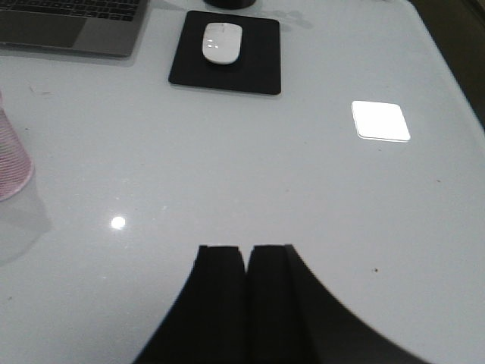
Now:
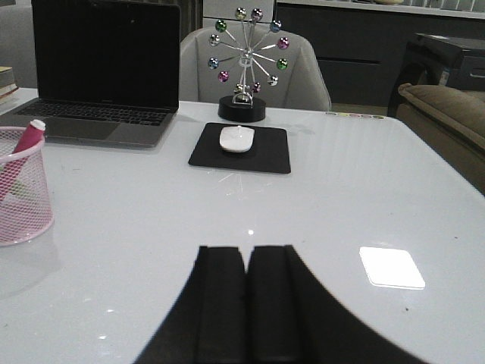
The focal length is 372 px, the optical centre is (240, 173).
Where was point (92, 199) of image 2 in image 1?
[70, 137]
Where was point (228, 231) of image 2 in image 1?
[214, 178]
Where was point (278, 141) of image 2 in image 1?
[269, 42]
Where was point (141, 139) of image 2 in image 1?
[114, 45]
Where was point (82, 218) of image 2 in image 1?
[63, 164]
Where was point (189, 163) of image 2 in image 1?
[170, 81]
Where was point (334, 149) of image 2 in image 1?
[331, 52]
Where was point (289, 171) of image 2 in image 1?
[279, 91]
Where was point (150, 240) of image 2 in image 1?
[136, 191]
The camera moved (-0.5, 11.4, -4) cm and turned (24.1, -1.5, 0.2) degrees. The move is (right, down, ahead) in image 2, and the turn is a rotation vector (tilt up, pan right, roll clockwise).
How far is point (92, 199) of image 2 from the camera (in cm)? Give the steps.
Same point in image 1: (70, 137)
Lens distortion: small
With the camera's turn undone = (70, 137) rotated by (-24.1, 1.5, -0.2) degrees = (74, 298)
Shift in y = 298 - 199 = 99 px
Pixels from centre = 298 - 173 = 125 px
Depth = (focal length · move down - pixels from centre · move ahead) / shift = (372 · 11.4 - 125 · (-4)) / 99 = (4240.8 - (-500)) / 99 = 4740.8 / 99 = 47.9 cm
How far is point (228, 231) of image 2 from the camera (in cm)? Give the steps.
Same point in image 1: (214, 178)
Lens distortion: small
With the camera's turn undone = (214, 178) rotated by (-24.1, 1.5, -0.2) degrees = (222, 345)
Shift in y = 345 - 231 = 114 px
Pixels from centre = 345 - 173 = 172 px
Depth = (focal length · move down - pixels from centre · move ahead) / shift = (372 · 11.4 - 172 · (-4)) / 114 = (4240.8 - (-688)) / 114 = 4928.8 / 114 = 43.2 cm
